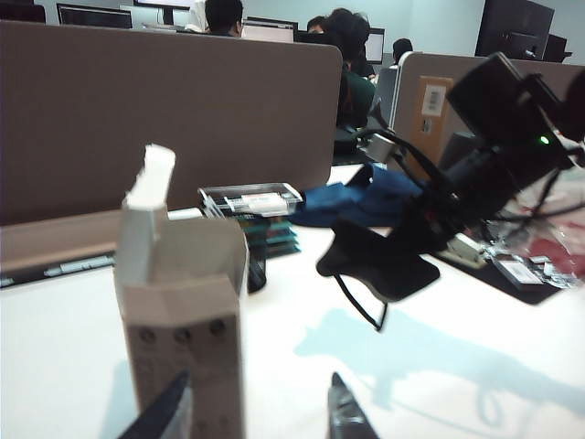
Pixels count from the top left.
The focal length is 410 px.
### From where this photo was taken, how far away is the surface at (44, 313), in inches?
21.3 in

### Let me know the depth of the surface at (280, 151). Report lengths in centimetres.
92.3 cm

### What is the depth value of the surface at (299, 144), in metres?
0.946 m

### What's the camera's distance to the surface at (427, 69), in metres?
1.061 m

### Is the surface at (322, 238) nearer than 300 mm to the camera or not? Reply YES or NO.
NO

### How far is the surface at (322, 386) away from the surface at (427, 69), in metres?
0.883 m

